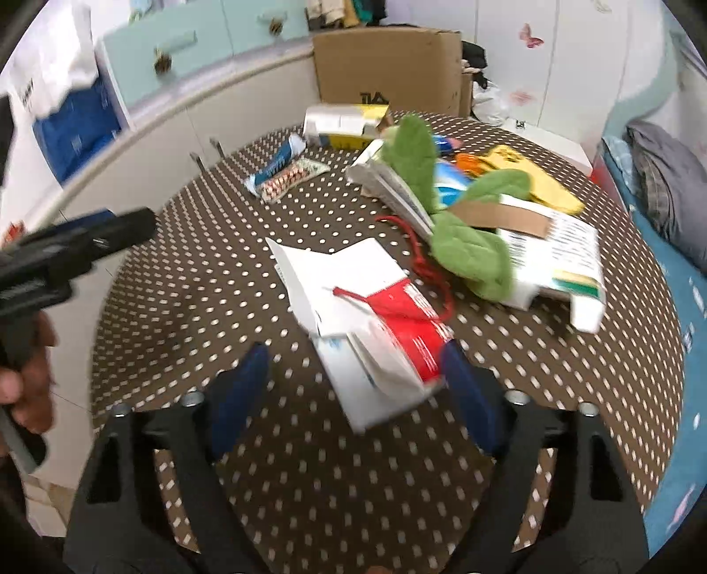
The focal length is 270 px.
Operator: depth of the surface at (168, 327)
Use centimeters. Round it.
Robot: roughly 16 centimeters
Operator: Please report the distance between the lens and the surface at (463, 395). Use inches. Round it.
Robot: roughly 3 inches
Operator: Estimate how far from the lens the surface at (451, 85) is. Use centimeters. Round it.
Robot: roughly 71 centimeters
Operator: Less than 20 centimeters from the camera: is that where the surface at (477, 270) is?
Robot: yep
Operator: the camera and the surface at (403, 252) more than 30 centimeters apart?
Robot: nope
